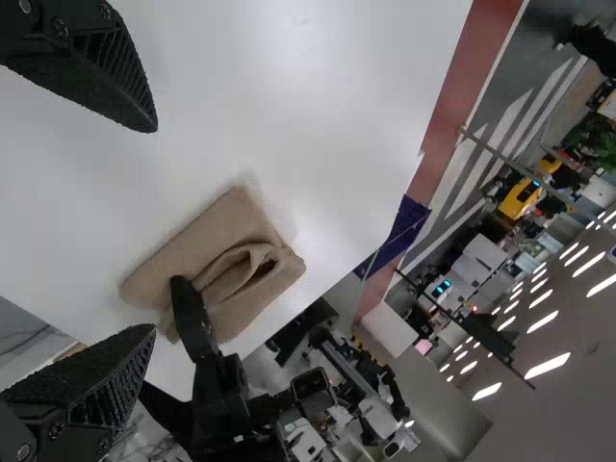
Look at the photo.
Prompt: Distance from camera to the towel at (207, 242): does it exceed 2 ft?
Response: no

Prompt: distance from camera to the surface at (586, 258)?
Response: approx. 25.5 ft

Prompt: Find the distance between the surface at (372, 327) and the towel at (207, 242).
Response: approx. 21.5 ft

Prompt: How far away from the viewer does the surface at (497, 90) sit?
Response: approx. 11.5 ft

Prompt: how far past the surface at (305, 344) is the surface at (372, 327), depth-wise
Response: approx. 10.5 ft

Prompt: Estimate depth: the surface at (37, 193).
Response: approx. 0.8 ft

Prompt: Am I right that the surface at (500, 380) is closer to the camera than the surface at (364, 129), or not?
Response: no

